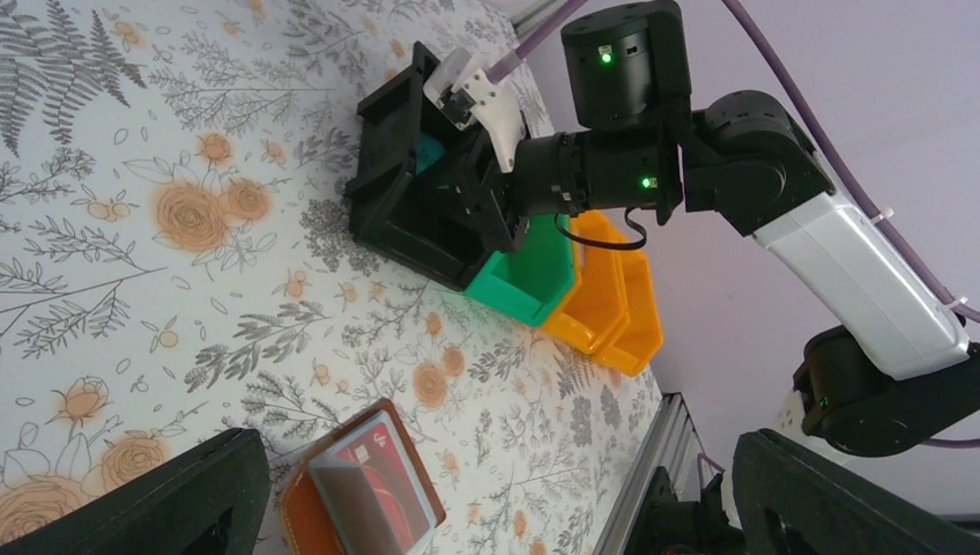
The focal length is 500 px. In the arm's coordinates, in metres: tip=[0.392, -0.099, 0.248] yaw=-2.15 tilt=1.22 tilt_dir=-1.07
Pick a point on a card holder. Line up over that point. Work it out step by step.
Card holder: pixel (311, 532)
Going straight down, the gripper lands at: (89, 523)
Error right in the image ≈ 0.095 m
Error up in the image ≈ 0.000 m
Image right, in the arm's axes = (cos(yaw), sin(yaw)) = (cos(-2.15), sin(-2.15)) = (-0.547, -0.837)
Image up, in the arm's axes = (-sin(yaw), cos(yaw)) = (0.837, -0.547)
Move = error right × image right + error up × image up = 0.095 × (-0.547, -0.837) + 0.000 × (0.837, -0.547) = (-0.052, -0.080) m
Target = tip + move = (0.392, -0.099) + (-0.052, -0.080) = (0.340, -0.179) m
Distance to move = √((-0.052)² + (-0.080)²) = 0.095 m
Lined up before moving (within 0.02 m)? 0.095 ≥ 0.02, so no
